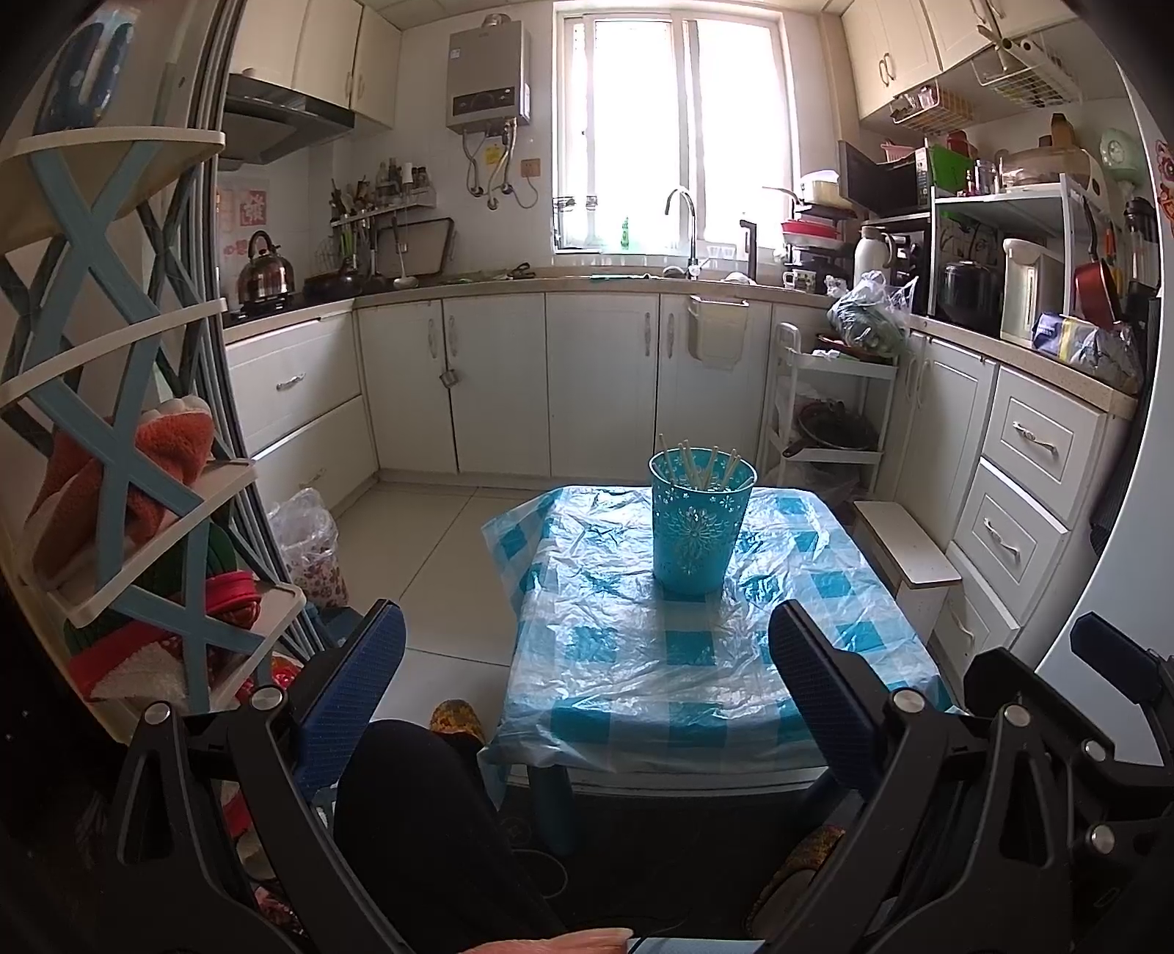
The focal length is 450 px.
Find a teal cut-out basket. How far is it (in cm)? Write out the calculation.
Location: (695, 525)
Endpoints: (652, 522), (742, 522)
Span in the image = 742 − 652 = 90 px
Physical span ≈ 10.9 cm
Depth = focal length × physical span / span in the image = 450 × 10.9 / 90 = 54.5 cm
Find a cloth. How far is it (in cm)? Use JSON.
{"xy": [625, 677], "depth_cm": 43.6}
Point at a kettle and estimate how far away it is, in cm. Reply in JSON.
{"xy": [266, 279], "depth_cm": 121.2}
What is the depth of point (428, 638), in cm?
103.2
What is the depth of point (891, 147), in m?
1.142
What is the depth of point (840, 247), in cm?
133.1
